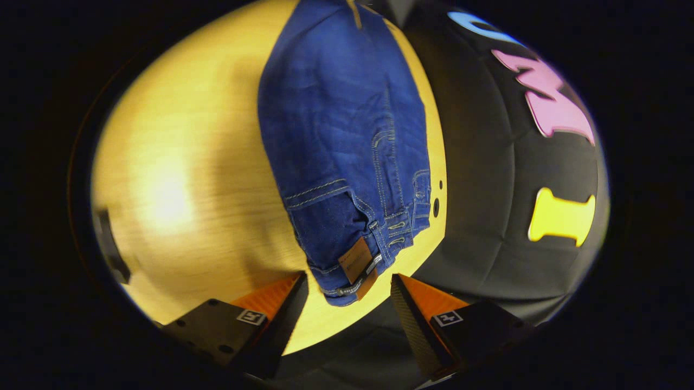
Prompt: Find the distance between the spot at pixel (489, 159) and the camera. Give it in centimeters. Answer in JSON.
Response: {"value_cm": 38.2}

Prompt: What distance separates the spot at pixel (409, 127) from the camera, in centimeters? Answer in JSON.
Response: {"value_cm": 28.5}

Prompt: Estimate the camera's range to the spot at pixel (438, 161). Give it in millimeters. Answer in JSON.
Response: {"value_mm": 454}

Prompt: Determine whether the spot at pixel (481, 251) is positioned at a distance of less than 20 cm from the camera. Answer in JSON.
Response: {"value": false}

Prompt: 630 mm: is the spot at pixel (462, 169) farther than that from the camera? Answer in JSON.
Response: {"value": false}

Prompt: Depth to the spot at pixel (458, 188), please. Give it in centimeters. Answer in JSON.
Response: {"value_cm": 49.7}

